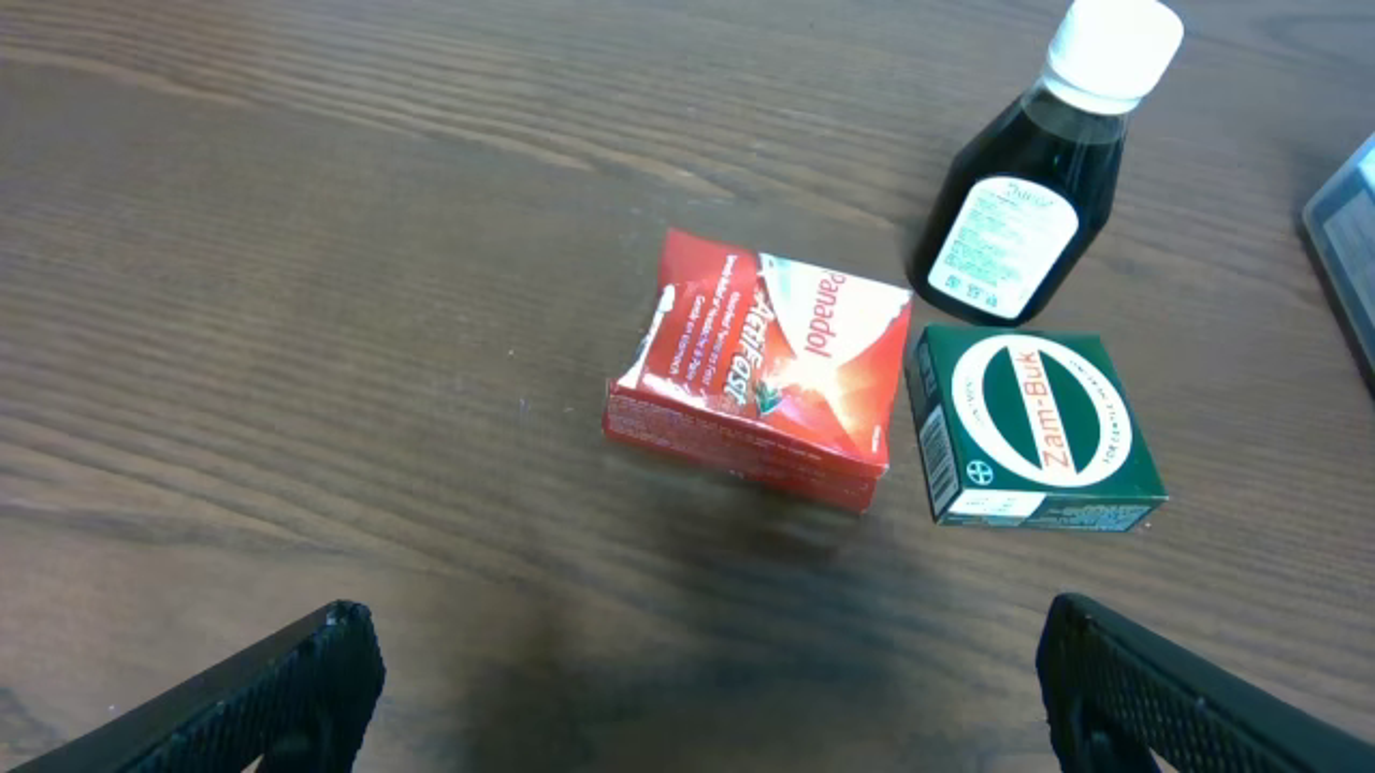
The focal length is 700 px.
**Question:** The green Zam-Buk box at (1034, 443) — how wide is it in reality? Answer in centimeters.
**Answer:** 6.6 cm

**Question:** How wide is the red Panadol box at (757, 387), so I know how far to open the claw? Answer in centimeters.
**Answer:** 7.6 cm

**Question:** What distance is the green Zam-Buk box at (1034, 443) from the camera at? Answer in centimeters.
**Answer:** 21.1 cm

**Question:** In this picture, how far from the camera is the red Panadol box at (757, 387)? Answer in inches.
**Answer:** 8.1 in

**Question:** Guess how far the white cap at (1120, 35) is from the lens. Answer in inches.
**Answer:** 7.3 in

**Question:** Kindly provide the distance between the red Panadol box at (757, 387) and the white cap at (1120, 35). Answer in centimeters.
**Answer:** 13.7 cm

